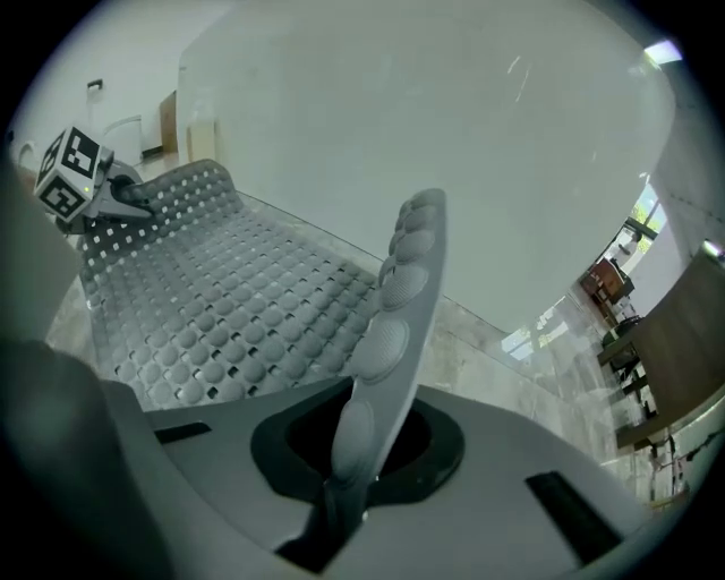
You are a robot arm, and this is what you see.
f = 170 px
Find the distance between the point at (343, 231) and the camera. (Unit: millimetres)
About 290 millimetres.
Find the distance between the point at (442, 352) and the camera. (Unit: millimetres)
About 211 millimetres.
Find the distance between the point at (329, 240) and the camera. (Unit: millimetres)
About 298 millimetres.
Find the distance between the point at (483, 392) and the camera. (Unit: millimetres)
About 183 millimetres.
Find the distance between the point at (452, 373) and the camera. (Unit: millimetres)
About 197 millimetres.
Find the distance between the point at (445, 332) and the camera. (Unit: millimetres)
About 233 millimetres.
